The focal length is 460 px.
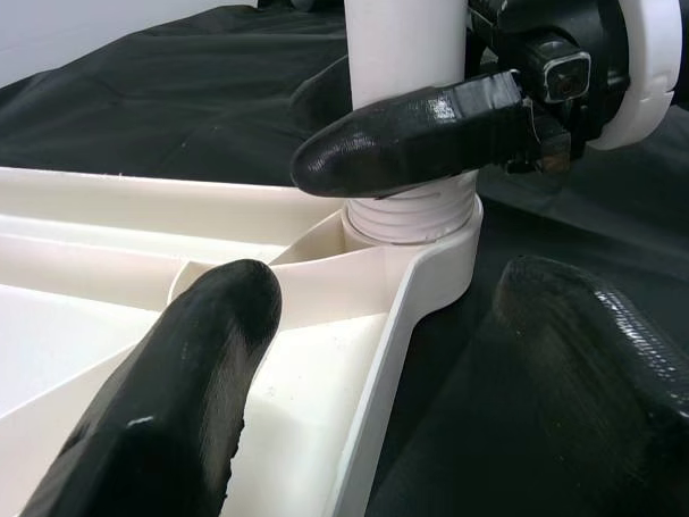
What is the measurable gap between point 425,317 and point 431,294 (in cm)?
1.4

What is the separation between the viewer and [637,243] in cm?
21.2

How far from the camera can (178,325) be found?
0.069 meters

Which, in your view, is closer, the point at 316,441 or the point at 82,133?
the point at 316,441

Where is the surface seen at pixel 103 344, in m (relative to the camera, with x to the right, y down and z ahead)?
(-0.099, 0.036, 0.194)

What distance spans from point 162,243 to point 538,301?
0.203 metres

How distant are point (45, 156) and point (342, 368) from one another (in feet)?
1.001

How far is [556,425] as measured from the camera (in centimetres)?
7.8

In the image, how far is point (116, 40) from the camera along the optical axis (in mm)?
539

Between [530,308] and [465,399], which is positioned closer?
[530,308]

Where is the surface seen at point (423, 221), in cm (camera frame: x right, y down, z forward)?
(2.9, -1.4, 16.9)

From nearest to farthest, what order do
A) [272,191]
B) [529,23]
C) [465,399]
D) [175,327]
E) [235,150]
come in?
[175,327] < [529,23] < [465,399] < [272,191] < [235,150]

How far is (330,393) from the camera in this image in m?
0.167

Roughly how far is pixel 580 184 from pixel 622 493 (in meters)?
0.220

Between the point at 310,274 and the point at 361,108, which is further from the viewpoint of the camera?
the point at 310,274

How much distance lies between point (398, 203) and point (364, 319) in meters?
0.051

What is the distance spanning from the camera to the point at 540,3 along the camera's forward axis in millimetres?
129

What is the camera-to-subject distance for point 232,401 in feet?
0.243

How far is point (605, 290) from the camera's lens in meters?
0.074

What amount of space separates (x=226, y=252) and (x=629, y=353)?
19.3cm

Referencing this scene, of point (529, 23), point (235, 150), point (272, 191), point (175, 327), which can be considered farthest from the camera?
point (235, 150)

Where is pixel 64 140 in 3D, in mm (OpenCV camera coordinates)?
(-219, -92, 365)

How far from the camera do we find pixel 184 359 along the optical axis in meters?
0.063
